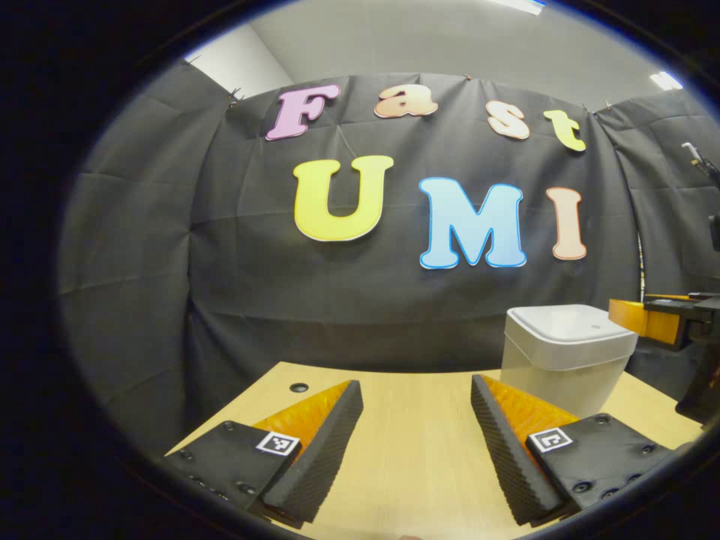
For this image, determine the depth of the point at (x=573, y=268). I need it in cm. Reply in plain English.
The camera's distance to the point at (x=573, y=268) comes out to 63.4 centimeters.
What's the depth to the point at (x=602, y=232) in cm? Reply in plain English.
The point at (x=602, y=232) lies at roughly 59.1 centimeters from the camera.
How far away does the point at (x=560, y=241) sit from the point where this was shot in cm? Reply in plain English.
From the viewpoint of this photo, the point at (x=560, y=241) is 65.2 centimeters away.
need distance the point at (x=484, y=300) to the point at (x=602, y=232)
I need it in cm. Reply in plain English.
The point at (x=484, y=300) and the point at (x=602, y=232) sit about 65.7 centimeters from each other.
